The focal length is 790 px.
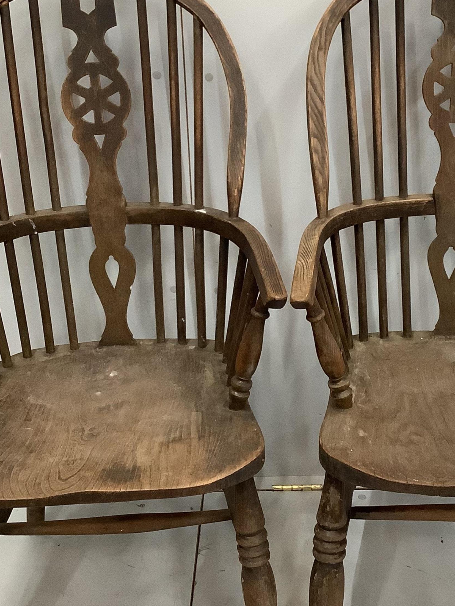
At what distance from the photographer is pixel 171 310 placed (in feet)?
5.91

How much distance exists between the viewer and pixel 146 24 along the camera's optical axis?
146 cm

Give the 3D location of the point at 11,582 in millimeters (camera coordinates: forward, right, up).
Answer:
(1698, -443, -577)

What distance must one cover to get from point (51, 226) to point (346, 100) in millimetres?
621

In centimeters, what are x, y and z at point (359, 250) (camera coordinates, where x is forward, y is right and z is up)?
(150, 26, 10)

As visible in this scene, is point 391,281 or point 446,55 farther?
point 391,281

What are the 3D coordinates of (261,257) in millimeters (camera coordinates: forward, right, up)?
(1258, 56, 73)

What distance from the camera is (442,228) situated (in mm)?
1510

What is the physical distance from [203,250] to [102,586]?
0.72 metres

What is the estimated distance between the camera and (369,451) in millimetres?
1193

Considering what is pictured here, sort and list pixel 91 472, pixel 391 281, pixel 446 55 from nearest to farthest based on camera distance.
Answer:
1. pixel 91 472
2. pixel 446 55
3. pixel 391 281

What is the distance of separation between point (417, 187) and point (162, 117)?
56cm

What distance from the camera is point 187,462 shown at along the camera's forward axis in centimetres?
121

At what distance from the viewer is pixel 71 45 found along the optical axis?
62.6 inches

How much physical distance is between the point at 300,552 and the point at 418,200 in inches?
31.1

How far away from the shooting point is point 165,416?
4.39ft

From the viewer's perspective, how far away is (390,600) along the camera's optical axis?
156cm

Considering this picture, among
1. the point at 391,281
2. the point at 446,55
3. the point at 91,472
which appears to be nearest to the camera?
the point at 91,472

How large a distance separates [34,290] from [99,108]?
0.49 meters

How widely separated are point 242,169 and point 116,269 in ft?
1.58

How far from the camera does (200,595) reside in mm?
1615

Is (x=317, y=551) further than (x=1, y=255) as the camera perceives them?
No

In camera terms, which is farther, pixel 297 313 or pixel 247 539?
pixel 297 313
